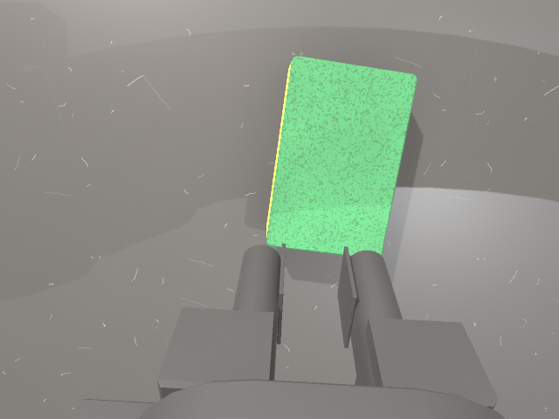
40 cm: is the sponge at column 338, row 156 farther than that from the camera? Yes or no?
no

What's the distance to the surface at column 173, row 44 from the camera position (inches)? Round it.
roughly 10 in

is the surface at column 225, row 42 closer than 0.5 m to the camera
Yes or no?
yes

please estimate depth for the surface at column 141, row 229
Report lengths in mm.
roughly 267 mm

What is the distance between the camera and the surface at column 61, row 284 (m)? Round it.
roughly 0.27 m

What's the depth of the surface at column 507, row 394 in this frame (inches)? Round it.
roughly 12 in

